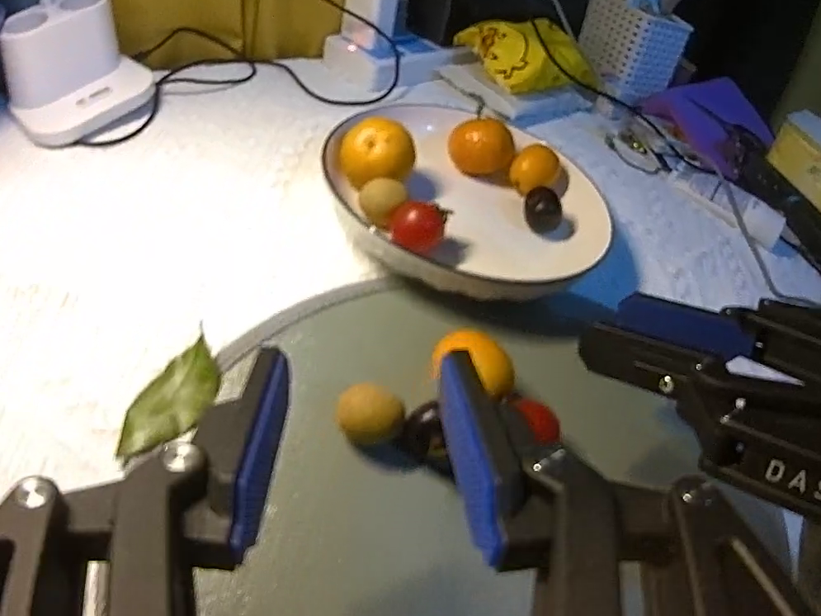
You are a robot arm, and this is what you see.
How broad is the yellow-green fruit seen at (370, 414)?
0.025 m.
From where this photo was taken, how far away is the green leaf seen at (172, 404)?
0.182 m.
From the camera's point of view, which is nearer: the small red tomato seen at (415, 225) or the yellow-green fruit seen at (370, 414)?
The yellow-green fruit.
